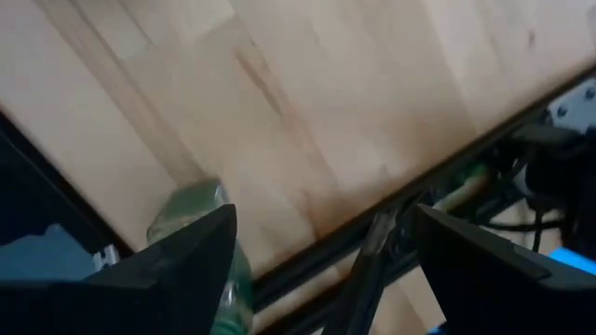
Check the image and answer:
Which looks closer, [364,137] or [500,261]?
[500,261]

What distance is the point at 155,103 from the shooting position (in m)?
0.242

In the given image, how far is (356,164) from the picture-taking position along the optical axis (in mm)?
286

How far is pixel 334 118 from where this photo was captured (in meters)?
0.270

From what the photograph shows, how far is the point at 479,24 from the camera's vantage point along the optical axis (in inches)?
10.59

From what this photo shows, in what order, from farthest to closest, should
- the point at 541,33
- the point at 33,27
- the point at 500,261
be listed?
the point at 541,33, the point at 33,27, the point at 500,261

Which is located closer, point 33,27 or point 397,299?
point 33,27

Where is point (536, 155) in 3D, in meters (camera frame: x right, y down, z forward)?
(0.201, -0.010, 0.253)

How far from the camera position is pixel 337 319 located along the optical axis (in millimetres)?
206

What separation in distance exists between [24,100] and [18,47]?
0.037 meters

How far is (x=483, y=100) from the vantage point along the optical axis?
0.952 feet

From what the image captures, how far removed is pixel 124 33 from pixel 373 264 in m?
0.257

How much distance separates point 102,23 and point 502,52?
1.116 ft

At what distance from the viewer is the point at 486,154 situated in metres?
0.288

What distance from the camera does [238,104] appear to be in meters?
0.253

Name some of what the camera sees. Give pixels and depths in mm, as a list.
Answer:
- green-lidded round jar (194,201): 223 mm

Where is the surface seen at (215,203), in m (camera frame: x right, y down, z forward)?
(-0.059, 0.026, 0.217)

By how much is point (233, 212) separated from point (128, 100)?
0.625 feet
